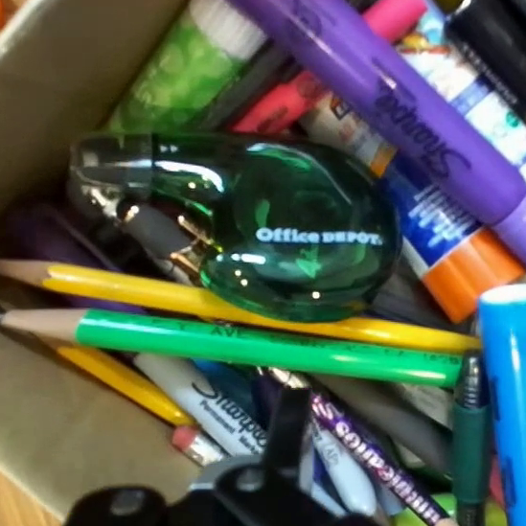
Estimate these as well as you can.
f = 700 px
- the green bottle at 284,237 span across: 1.7 inches
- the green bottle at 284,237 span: 2.8 inches
